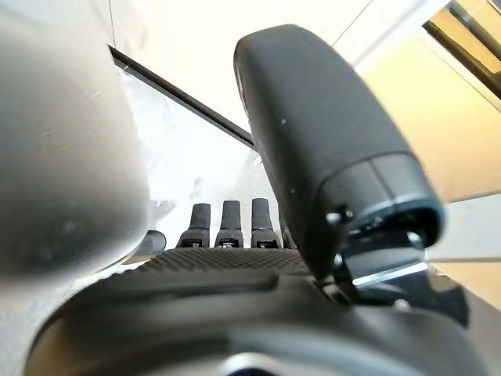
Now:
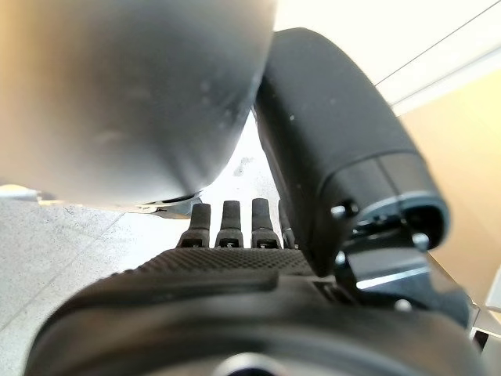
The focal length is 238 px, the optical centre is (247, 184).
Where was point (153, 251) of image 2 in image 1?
hidden
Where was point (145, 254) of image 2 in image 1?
hidden
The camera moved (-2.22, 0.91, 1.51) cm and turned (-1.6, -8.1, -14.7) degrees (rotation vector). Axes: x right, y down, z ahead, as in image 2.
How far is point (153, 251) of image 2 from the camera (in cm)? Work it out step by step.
Same point in image 1: hidden, so can't triangulate
Depth by eye ≈ 57.8 cm
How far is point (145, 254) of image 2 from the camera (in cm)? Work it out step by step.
Same point in image 1: hidden, so can't triangulate
Depth by eye ≈ 57.2 cm
